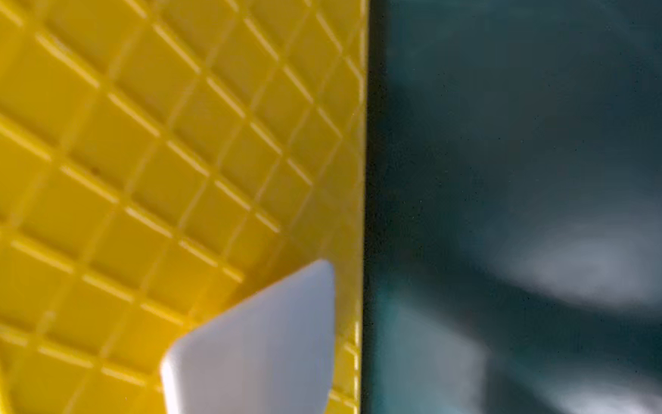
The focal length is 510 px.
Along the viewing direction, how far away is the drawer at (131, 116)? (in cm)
7.1 cm
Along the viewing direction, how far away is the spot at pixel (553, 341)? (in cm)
8.9 cm
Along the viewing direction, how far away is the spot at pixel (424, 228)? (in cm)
10.2 cm
